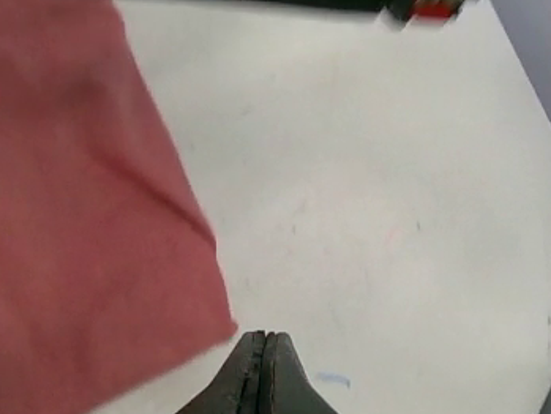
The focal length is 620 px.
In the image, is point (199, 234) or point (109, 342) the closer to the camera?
point (109, 342)

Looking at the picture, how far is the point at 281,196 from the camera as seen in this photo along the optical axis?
0.316m

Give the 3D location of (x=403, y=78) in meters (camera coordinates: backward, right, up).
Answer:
(-0.438, 0.091, 0.091)

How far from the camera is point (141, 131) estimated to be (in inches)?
9.81

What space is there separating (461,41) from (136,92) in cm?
35.7

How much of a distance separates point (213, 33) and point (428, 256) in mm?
187

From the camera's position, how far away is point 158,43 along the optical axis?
297 mm

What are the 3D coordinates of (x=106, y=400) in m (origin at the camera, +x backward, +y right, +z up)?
(-0.210, -0.058, -0.066)

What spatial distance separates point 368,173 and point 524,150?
23.6 cm

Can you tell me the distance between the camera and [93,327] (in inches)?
8.52

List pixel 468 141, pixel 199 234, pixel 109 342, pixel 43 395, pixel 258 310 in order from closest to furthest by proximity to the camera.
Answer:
pixel 43 395, pixel 109 342, pixel 199 234, pixel 258 310, pixel 468 141

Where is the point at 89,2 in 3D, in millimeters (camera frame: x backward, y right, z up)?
(-256, -75, 82)

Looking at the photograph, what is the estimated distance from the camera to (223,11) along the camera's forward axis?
1.098 feet

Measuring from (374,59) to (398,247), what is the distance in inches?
5.29

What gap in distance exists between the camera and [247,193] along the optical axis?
30.1 cm

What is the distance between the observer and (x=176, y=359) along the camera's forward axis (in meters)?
0.232

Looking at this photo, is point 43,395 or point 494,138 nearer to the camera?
point 43,395

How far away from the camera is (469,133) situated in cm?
47.7

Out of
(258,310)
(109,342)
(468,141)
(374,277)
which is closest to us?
(109,342)

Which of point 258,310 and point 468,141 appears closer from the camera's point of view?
point 258,310

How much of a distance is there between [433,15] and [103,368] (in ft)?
0.519

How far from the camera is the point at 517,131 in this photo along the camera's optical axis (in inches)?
21.28

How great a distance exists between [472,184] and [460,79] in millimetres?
95
